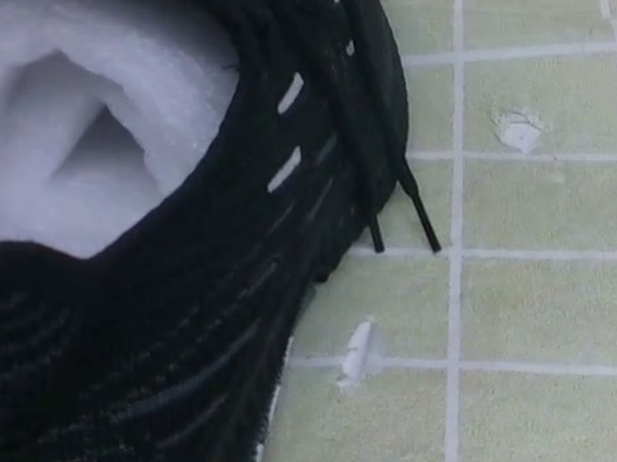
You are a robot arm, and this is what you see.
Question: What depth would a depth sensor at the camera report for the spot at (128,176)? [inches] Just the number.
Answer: 11.3

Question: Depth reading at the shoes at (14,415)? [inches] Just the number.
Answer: 7.8

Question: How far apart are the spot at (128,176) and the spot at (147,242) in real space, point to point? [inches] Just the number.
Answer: 3.3

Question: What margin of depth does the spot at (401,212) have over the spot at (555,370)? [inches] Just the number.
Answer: 1.8

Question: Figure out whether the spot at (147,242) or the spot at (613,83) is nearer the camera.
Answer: spot at (147,242)

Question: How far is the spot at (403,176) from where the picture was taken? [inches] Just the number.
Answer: 13.1

